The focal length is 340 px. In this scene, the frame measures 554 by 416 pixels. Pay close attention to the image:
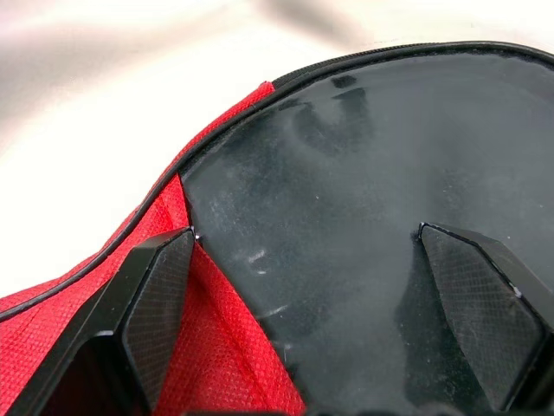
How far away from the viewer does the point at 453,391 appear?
0.269 ft

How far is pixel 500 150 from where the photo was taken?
117mm

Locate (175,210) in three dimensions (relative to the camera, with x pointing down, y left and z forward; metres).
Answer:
(0.001, 0.030, 0.107)

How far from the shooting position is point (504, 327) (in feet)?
0.218

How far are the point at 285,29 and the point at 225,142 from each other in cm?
9.2

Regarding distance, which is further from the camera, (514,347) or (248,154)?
(248,154)

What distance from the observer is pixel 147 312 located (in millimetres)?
67

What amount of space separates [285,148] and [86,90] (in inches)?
4.05

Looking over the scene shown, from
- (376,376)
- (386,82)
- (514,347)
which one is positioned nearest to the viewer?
(514,347)

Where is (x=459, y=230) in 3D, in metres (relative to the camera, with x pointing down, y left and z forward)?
(0.006, -0.048, 0.088)

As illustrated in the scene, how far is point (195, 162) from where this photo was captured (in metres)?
0.114

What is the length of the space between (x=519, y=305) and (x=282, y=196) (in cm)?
6.8

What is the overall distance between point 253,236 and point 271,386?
4.2 centimetres

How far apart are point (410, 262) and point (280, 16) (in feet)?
0.478

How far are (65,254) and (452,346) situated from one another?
0.396 ft

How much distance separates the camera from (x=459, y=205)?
10.9 centimetres

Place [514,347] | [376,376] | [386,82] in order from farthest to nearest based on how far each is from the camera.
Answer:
1. [386,82]
2. [376,376]
3. [514,347]

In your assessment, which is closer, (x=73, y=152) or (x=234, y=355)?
(x=234, y=355)

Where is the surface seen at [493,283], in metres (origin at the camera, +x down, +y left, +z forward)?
(0.016, -0.045, 0.069)

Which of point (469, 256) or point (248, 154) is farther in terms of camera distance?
point (248, 154)

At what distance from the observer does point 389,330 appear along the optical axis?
9.4 cm

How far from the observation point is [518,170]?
0.113 m

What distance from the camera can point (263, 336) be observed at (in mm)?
86
